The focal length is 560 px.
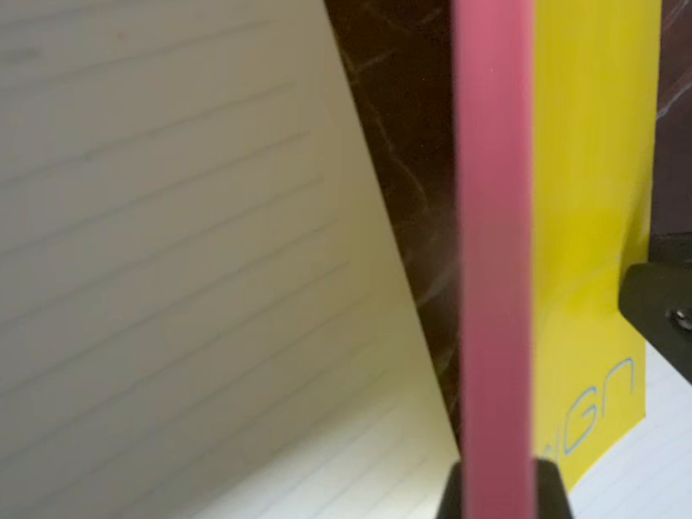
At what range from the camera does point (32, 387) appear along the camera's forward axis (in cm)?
9.7

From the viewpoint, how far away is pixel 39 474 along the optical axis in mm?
101

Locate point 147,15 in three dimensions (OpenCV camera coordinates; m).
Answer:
(-0.028, -0.034, 0.089)

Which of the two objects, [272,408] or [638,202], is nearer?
[272,408]

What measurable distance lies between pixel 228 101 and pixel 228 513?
0.067 metres

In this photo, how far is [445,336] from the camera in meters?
0.136

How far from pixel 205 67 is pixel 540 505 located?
0.080 m

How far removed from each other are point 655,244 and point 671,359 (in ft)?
0.112

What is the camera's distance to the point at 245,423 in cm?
11.2

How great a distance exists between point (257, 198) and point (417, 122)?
0.123ft

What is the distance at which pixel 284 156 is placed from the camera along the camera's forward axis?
103 mm

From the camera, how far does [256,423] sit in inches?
4.46

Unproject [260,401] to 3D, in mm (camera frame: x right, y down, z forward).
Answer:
(-13, 23, 113)

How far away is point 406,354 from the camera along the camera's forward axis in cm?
12.4

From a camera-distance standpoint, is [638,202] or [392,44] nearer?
[392,44]

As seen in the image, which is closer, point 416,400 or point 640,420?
point 416,400

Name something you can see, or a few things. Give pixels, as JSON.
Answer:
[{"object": "pink cover", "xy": [494, 108]}]

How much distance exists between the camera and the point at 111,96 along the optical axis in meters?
0.091
